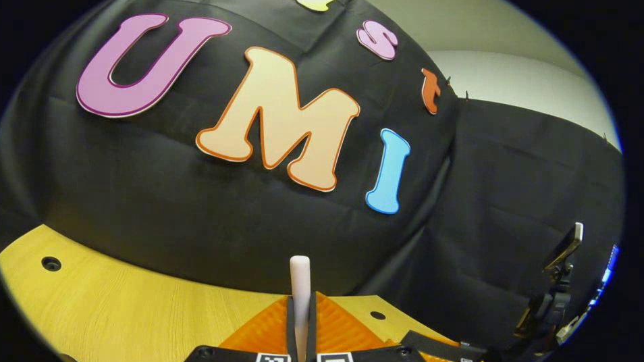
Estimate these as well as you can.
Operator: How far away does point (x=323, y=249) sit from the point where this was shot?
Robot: 547 mm.
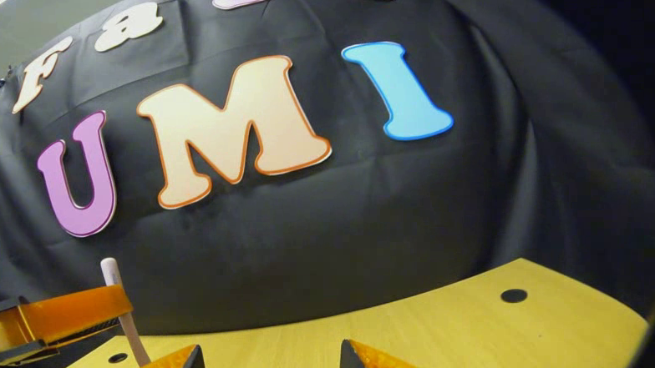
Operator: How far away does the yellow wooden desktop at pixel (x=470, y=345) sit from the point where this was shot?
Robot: 271 mm.
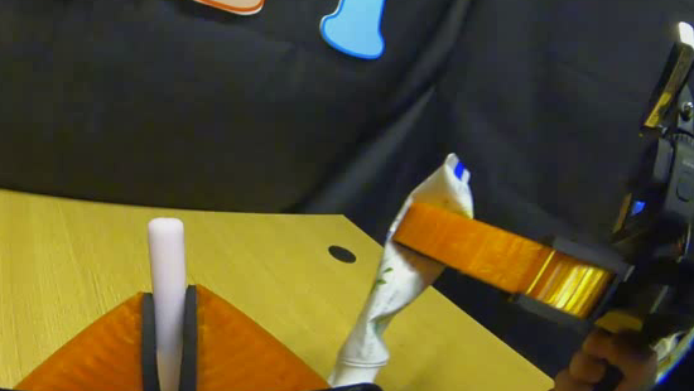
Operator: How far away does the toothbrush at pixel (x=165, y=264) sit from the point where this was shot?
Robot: 122 mm.
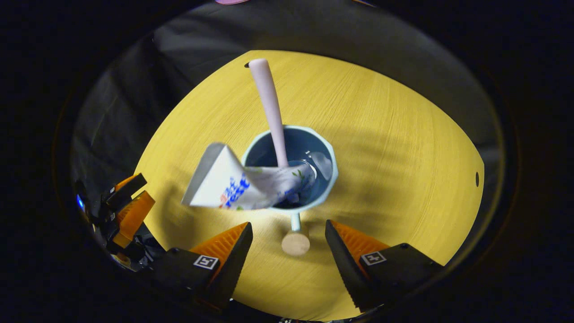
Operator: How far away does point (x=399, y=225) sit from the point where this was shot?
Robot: 161 mm.
